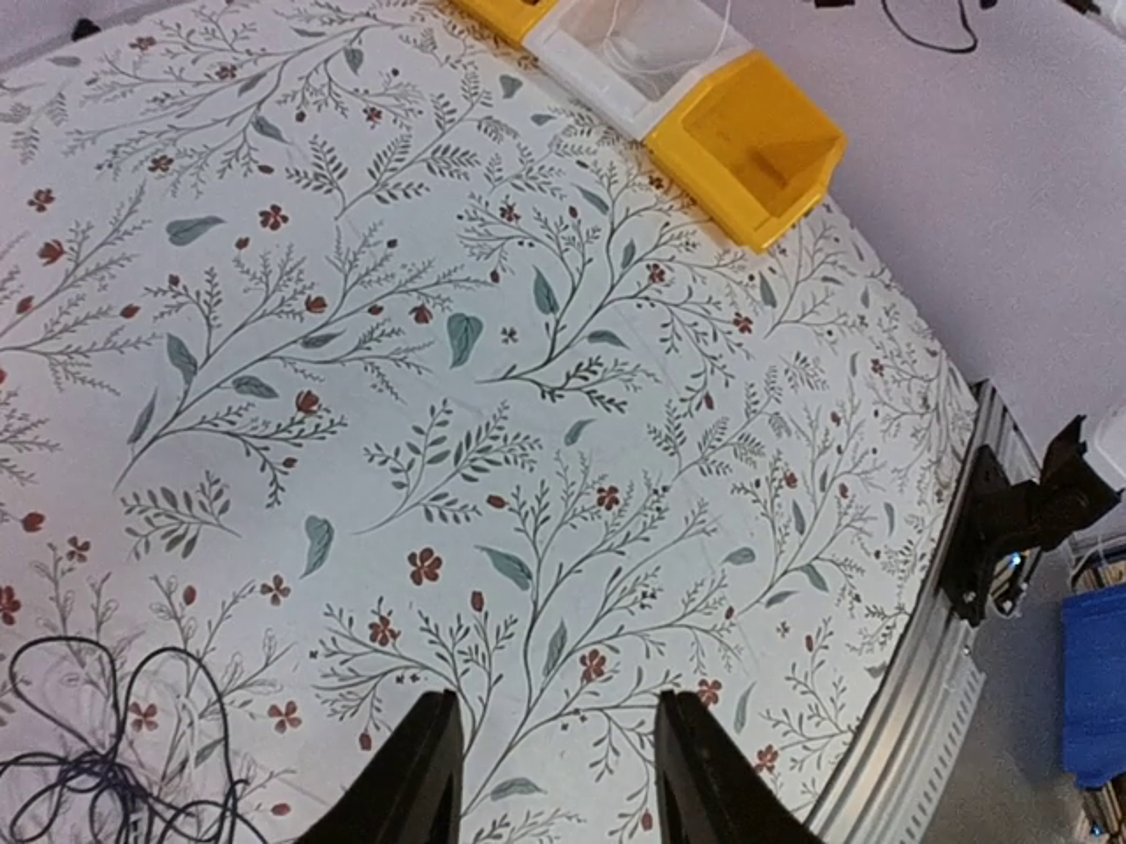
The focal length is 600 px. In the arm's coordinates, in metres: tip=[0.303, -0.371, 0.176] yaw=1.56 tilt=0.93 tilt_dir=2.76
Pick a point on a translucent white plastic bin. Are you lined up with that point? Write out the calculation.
Translucent white plastic bin: at (592, 62)
Going straight down, the gripper lands at: (387, 674)
Error right in the picture ~ 0.089 m
Error up in the picture ~ 0.400 m
Picture right, in the arm's axes = (cos(yaw), sin(yaw)) = (cos(1.56), sin(1.56)) = (0.011, 1.000)
Picture up, in the arm's axes = (-sin(yaw), cos(yaw)) = (-1.000, 0.011)
Move = error right * picture right + error up * picture up = 0.089 * (0.011, 1.000) + 0.400 * (-1.000, 0.011) = (-0.399, 0.093) m
Goal = tip + move = (0.303, -0.371) + (-0.399, 0.093) = (-0.096, -0.278) m
Distance to move = sqrt((-0.399)**2 + 0.093**2) = 0.410 m
Lined up (within 0.02 m)? 0.410 >= 0.02, so no
